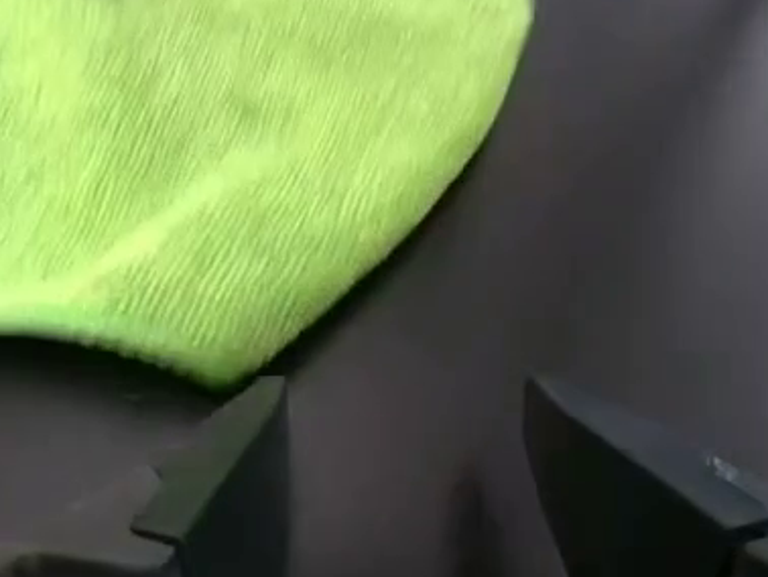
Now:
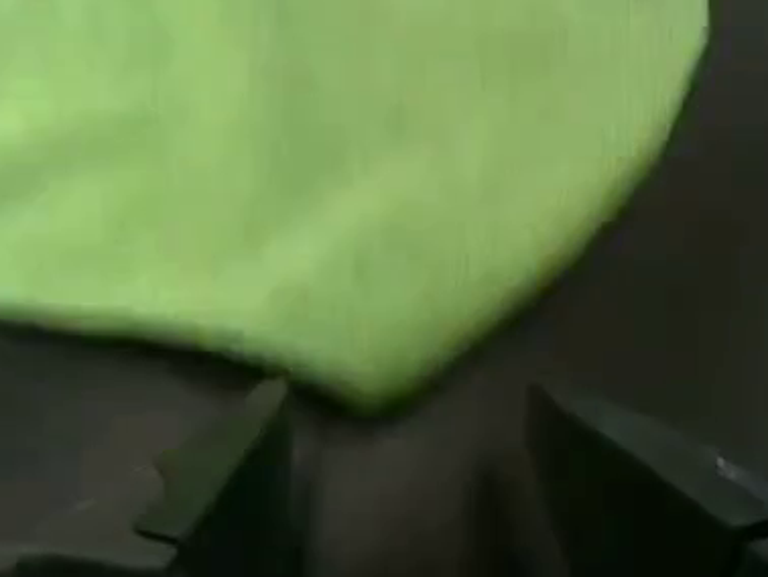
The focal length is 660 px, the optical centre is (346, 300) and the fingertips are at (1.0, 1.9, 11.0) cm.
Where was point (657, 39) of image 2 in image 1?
[482, 27]
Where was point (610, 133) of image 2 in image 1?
[441, 114]
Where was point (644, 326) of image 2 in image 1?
[496, 304]
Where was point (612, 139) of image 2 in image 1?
[443, 120]
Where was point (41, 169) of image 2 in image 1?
out of view
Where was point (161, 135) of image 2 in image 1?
out of view
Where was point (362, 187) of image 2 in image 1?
[203, 180]
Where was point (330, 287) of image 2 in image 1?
[177, 278]
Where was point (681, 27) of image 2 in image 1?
[505, 16]
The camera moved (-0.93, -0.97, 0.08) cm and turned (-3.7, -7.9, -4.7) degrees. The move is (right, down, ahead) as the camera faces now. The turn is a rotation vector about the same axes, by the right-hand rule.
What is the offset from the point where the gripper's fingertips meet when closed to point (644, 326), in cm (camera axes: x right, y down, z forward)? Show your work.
Same point in image 1: (496, 304)
Lens distortion: small
Corrected for the turn = (496, 304) rotated by (3.7, 7.9, 4.7) degrees = (597, 277)
Parallax in y = 277 - 326 = -49 px
Pixels from centre = 277 - 300 = -23 px
Depth = (focal length * move down - pixels from centre * move ahead) / parallax = (660 * (-0.97) - (-23) * 0.08) / (-49) = (-640.2 - (-1.84)) / (-49) = -638.36 / (-49) = 13.0 cm
Right of the camera = (x - centre x) * depth / focal length = (644 - 346) * 13.0 / 660 = 5.9 cm
Down from the camera = (y - centre y) * depth / focal length = (326 - 300) * 13.0 / 660 = 0.5 cm
Offset = (right, down, depth) - fingertips = (5.9, 0.5, 13.0) - (1.0, 1.9, 11.0) = (4.9, -1.4, 2.0) cm
Would the fingertips close on that exact spot? no
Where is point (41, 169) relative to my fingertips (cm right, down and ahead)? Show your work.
Same point in image 1: out of view, so can't triangulate
Estimated depth ≈ 14.9 cm
Right of the camera = (x - centre x) * depth / focal length = (41 - 346) * 14.9 / 660 = -6.9 cm
Down from the camera = (y - centre y) * depth / focal length = (169 - 300) * 14.9 / 660 = -3.0 cm
Offset = (right, down, depth) - fingertips = (-6.9, -3.0, 14.9) - (1.0, 1.9, 11.0) = (-7.9, -4.9, 3.9) cm
Would the fingertips close on that exact spot? no
